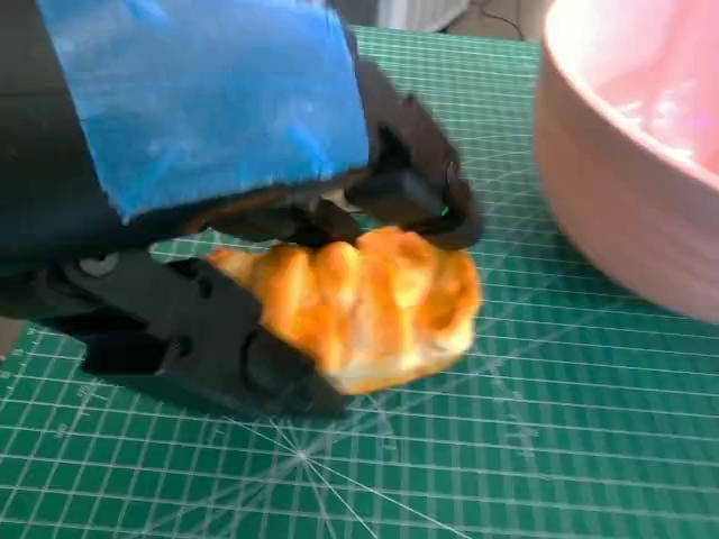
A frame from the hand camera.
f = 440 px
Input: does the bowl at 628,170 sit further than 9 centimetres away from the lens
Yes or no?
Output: Yes.
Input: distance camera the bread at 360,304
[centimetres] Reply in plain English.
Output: The bread at 360,304 sits 16.3 centimetres from the camera.
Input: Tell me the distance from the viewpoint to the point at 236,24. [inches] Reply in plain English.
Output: Looking through the camera, the point at 236,24 is about 2.3 inches away.
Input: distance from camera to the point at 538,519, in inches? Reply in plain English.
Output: In this image, the depth of the point at 538,519 is roughly 6.2 inches.
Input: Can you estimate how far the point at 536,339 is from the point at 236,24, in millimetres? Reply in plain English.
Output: Taking depth into account, the point at 236,24 and the point at 536,339 are 185 millimetres apart.
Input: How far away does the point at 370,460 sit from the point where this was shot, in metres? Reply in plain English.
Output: The range from the camera to the point at 370,460 is 0.165 metres.
